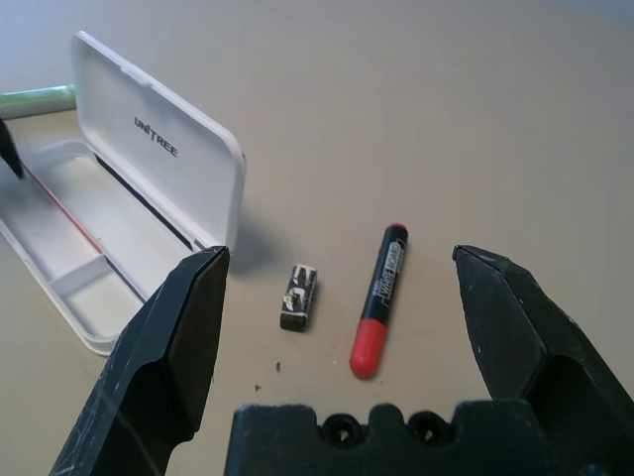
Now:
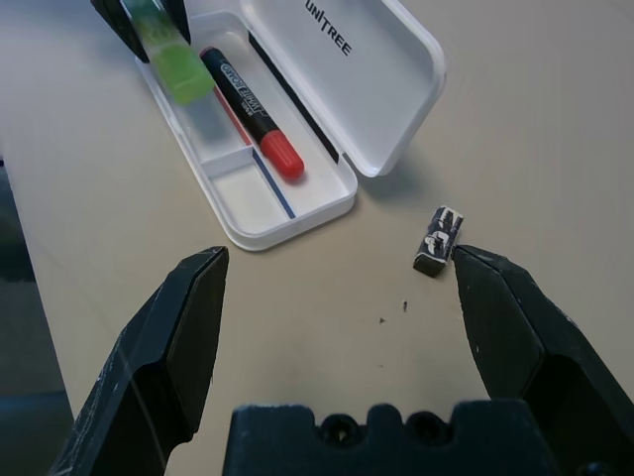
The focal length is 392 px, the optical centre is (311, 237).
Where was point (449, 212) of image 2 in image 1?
[301, 269]
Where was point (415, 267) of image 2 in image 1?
[281, 325]
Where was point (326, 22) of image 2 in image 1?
[153, 133]
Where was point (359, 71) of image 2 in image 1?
[187, 167]
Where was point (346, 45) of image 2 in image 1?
[172, 148]
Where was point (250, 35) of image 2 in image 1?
[96, 156]
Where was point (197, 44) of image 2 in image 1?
[42, 172]
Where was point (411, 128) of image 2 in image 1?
[236, 204]
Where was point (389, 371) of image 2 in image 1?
hidden
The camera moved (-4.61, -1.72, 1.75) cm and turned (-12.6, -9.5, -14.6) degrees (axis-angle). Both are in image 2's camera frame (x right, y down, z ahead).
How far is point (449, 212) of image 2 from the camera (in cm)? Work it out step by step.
In image 1: (301, 269)
Lens distortion: small
With the camera's turn undone = (301, 269) rotated by (12.6, 9.5, 14.6) degrees = (369, 188)
Shift in x = 369 − 449 = -80 px
Pixels from centre = 369 − 311 = 58 px
Depth = (focal length × move right − pixels from centre × move ahead) / shift = (392 × (-4.61) − 58 × 1.75) / (-80) = (-1807.12 − 101.5) / (-80) = -1908.62 / (-80) = 23.9 cm
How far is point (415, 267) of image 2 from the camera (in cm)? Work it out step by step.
In image 1: (281, 325)
Lens distortion: small
With the camera's turn undone = (281, 325) rotated by (12.6, 9.5, 14.6) degrees = (336, 236)
Shift in x = 336 − 415 = -79 px
Pixels from centre = 336 − 311 = 25 px
Depth = (focal length × move right − pixels from centre × move ahead) / shift = (392 × (-4.61) − 25 × 1.75) / (-79) = (-1807.12 − 43.75) / (-79) = -1850.87 / (-79) = 23.4 cm
